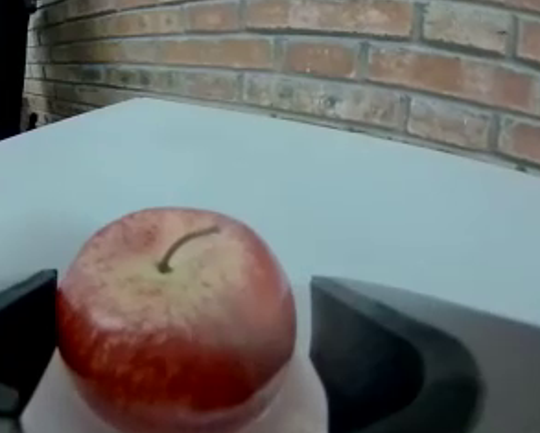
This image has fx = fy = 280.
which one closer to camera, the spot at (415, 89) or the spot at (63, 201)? the spot at (63, 201)
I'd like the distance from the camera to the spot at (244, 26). 34.9 centimetres
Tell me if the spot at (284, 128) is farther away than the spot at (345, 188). yes
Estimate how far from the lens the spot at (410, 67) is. 31.1 centimetres
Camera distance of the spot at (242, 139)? 34.9 centimetres
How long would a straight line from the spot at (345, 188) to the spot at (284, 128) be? 15.7 centimetres
